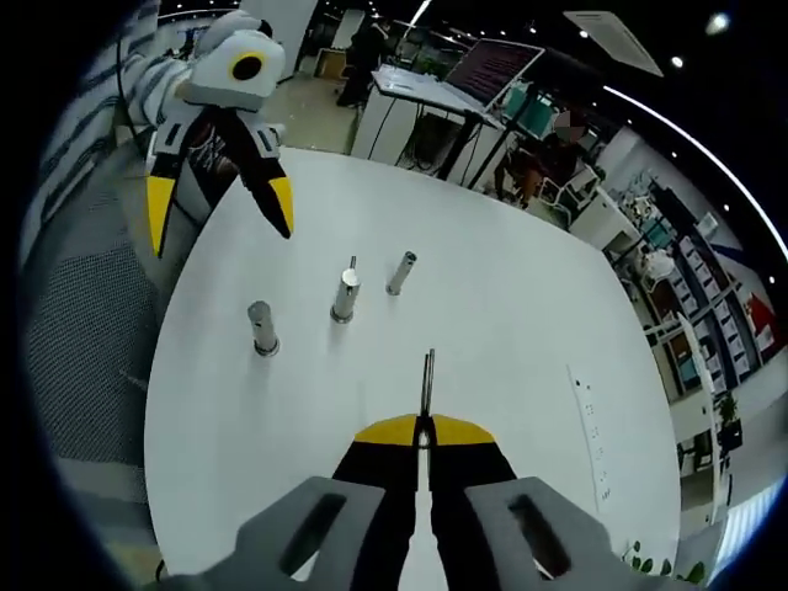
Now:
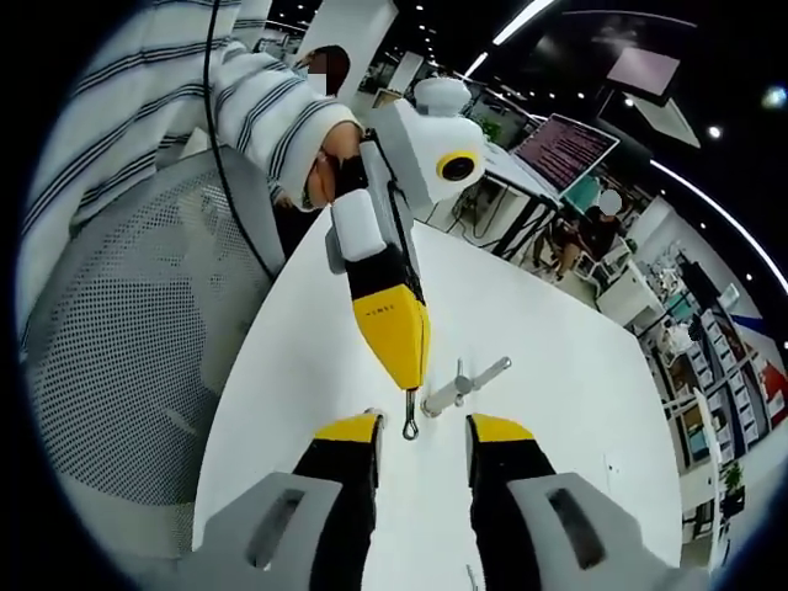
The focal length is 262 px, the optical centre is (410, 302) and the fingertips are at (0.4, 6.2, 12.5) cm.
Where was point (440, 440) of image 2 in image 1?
[352, 344]
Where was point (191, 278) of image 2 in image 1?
[133, 242]
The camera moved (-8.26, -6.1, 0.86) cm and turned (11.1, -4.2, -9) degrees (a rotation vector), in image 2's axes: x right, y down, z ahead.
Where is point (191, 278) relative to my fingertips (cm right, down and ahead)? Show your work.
Match in image 1: (133, 242)
Lens distortion: too large to triangulate
Depth by eye ≈ 18.0 cm
Right of the camera ≈ -20.6 cm
Down from the camera ≈ -2.2 cm
From the fingertips = (right, down, depth) − fingertips = (-20.6, -2.2, 18.0) − (0.4, 6.2, 12.5) = (-21.0, -8.4, 5.5) cm
Between the fingers? no
